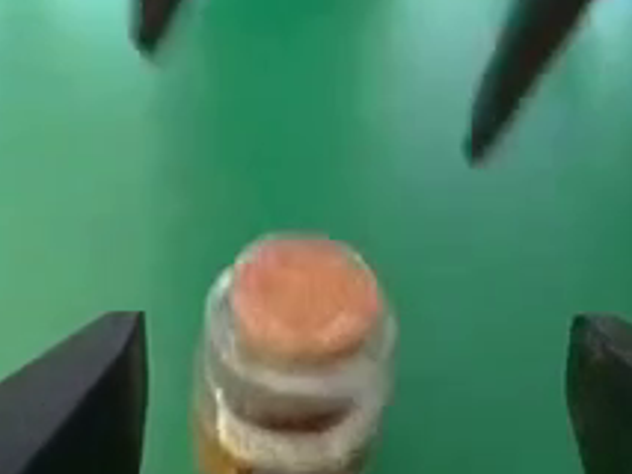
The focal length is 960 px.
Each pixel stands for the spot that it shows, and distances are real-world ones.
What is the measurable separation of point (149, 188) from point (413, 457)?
11.8cm

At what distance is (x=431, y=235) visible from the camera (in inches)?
11.68

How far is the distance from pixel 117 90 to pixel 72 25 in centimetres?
4.6

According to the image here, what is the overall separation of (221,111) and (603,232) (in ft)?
0.431

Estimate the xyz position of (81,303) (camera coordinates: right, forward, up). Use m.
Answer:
(-0.064, 0.258, -0.018)

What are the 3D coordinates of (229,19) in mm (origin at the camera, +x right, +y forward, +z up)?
(-35, 375, 86)

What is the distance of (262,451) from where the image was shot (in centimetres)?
18.9

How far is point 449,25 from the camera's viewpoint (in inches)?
15.37

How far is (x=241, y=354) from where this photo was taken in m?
0.181

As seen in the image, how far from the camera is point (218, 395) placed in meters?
0.192

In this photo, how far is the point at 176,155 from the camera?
1.014 feet

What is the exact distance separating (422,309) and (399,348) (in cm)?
1.7

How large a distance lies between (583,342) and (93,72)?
0.871ft

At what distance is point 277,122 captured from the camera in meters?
0.329

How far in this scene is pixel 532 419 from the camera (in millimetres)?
251

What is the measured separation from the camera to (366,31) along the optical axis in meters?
0.379

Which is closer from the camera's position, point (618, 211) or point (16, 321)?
point (16, 321)

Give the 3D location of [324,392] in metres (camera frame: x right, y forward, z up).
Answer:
(0.001, 0.181, -0.029)

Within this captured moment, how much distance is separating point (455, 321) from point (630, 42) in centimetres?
18.5
